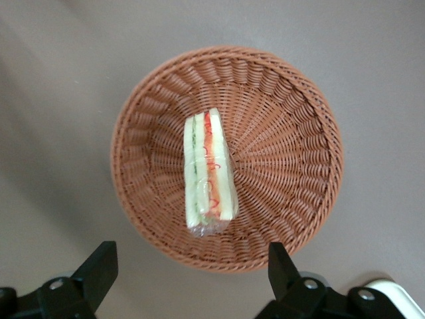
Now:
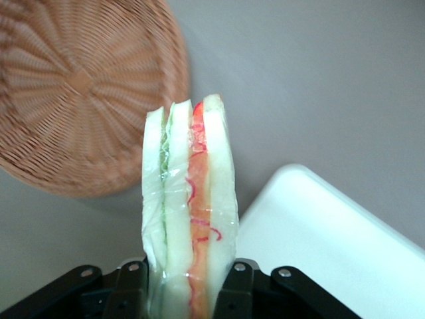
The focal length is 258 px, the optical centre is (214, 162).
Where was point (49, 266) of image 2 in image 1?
[133, 303]
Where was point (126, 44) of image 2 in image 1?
[275, 139]
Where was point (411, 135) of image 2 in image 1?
out of view
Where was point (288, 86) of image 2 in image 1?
[408, 208]
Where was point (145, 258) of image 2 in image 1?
on the gripper
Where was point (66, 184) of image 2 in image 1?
[187, 253]
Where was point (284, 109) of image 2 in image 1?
[397, 227]
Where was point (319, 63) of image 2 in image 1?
out of view
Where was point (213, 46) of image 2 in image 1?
[351, 157]
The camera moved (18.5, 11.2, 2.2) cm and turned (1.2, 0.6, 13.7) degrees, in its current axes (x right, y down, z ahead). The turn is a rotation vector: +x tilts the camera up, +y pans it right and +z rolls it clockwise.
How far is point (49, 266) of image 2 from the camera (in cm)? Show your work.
In image 1: (133, 303)
Lens distortion: small
With the camera's turn undone = (133, 303) rotated by (-1.2, -0.6, -13.7) degrees = (166, 326)
Disparity in x = 166 - 49 = 117 px
Pixels from centre = 166 - 214 = -48 px
Depth = (focal length * move right - pixels from centre * move ahead) / disparity = (258 * 18.5 - (-48) * 2.2) / 117 = (4773 - (-105.6)) / 117 = 4878.6 / 117 = 41.7 cm
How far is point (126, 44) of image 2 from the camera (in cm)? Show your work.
In image 1: (275, 139)
Lens distortion: small
With the camera's turn undone = (275, 139) rotated by (-1.2, -0.6, -13.7) degrees = (266, 131)
Disparity in x = 266 - 126 = 140 px
Pixels from centre = 266 - 214 = 52 px
Depth = (focal length * move right - pixels from centre * move ahead) / disparity = (258 * 18.5 - 52 * 2.2) / 140 = (4773 - 114.4) / 140 = 4658.6 / 140 = 33.3 cm
